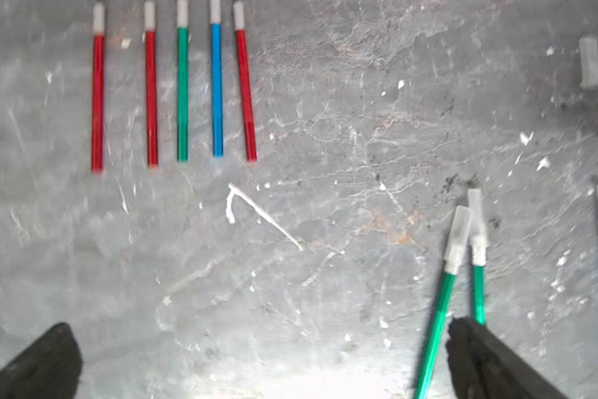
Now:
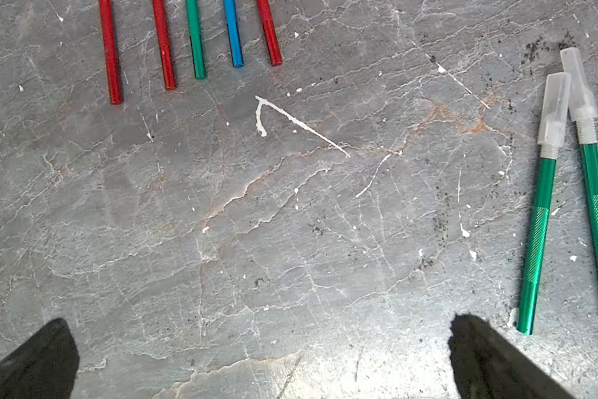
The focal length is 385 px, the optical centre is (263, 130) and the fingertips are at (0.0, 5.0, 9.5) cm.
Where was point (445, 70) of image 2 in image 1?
[385, 188]
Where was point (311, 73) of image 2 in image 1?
[279, 173]
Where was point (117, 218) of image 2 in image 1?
[81, 282]
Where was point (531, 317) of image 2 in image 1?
[423, 396]
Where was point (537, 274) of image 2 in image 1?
[431, 363]
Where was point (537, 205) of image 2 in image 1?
[437, 308]
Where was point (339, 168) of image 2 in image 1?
[292, 259]
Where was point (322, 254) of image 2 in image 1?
[268, 333]
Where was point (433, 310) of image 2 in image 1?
[351, 387]
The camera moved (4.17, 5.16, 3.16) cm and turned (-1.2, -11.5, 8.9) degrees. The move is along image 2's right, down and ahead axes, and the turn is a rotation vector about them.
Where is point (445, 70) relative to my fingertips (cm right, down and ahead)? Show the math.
Same point in image 1: (385, 188)
Lens distortion: small, but non-square pixels can throw off triangulation
Depth ≈ 23.9 cm
Right of the camera ≈ 11.3 cm
Down from the camera ≈ -3.5 cm
Offset = (right, down, depth) - fingertips = (11.3, -3.5, 23.9) - (0.0, 5.0, 9.5) = (11.3, -8.5, 14.4) cm
Between the fingers? no
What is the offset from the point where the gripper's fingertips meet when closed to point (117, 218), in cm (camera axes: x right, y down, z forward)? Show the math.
Same point in image 1: (81, 282)
Lens distortion: small
Without the rotation = (81, 282) rotated by (1.2, 11.5, -8.9) degrees = (192, 282)
Shift in x = 192 - 117 = 75 px
Pixels from centre = 192 - 263 = -71 px
Depth = (focal length × move right - pixels from centre × move ahead) / shift = (385 × 4.17 - (-71) × 3.16) / 75 = (1605.45 - (-224.36)) / 75 = 1829.81 / 75 = 24.4 cm
Right of the camera ≈ -9.3 cm
Down from the camera ≈ 5.3 cm
Offset = (right, down, depth) - fingertips = (-9.3, 5.3, 24.4) - (0.0, 5.0, 9.5) = (-9.3, 0.3, 14.9) cm
Between the fingers? no
